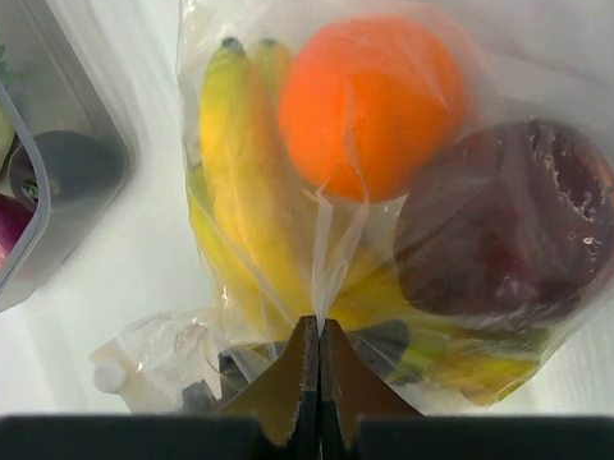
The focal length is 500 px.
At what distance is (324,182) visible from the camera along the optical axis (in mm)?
179

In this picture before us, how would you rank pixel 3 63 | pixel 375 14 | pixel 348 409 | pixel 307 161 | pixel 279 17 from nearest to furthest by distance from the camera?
pixel 348 409 → pixel 307 161 → pixel 375 14 → pixel 279 17 → pixel 3 63

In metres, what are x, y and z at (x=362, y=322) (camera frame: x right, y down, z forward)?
(0.018, 0.030, 0.159)

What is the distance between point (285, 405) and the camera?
3.21 inches

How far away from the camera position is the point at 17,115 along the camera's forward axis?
0.291 metres

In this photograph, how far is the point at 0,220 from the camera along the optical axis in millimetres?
409

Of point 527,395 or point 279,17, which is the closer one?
point 527,395

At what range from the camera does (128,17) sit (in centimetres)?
34.6

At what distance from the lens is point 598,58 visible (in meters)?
0.197

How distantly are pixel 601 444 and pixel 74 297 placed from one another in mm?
509

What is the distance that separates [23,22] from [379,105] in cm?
36.0

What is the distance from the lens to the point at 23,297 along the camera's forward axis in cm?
48.5

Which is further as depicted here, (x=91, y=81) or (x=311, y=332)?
(x=91, y=81)

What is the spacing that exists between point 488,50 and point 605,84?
50mm

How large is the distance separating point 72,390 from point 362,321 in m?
0.480

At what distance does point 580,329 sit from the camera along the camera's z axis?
8.65 inches

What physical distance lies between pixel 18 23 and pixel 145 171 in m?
0.169

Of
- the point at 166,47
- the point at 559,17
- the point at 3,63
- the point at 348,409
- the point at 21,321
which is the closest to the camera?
the point at 348,409

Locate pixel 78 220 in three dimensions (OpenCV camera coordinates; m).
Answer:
(-0.163, -0.007, 0.364)

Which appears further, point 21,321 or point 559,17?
point 21,321

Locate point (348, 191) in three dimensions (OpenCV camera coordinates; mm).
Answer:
(15, -13, 177)

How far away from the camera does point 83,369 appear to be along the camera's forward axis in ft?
1.648

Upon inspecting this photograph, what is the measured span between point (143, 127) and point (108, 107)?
4.1cm
